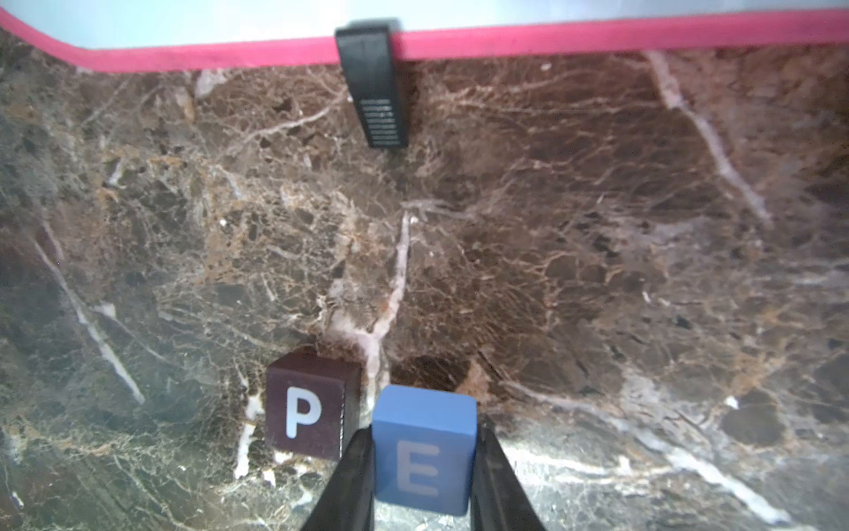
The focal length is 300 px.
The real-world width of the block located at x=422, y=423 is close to 1 inch.
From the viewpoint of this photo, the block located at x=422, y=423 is 3 inches away.
